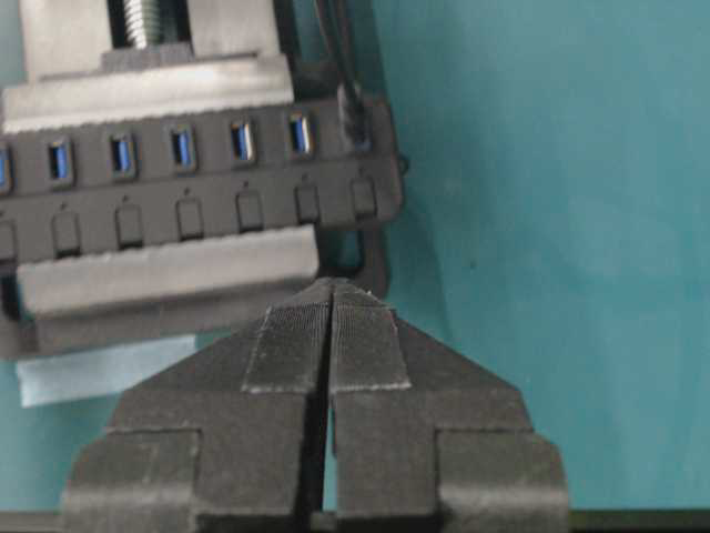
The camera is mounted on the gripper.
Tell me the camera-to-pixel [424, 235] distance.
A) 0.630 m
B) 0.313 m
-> B
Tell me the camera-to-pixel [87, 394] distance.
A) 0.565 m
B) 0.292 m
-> B
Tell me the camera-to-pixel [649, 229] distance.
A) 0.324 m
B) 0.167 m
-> A
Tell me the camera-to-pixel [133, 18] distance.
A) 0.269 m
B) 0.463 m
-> A
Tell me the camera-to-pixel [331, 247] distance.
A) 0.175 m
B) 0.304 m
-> B
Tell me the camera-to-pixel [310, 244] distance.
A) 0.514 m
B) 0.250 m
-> B
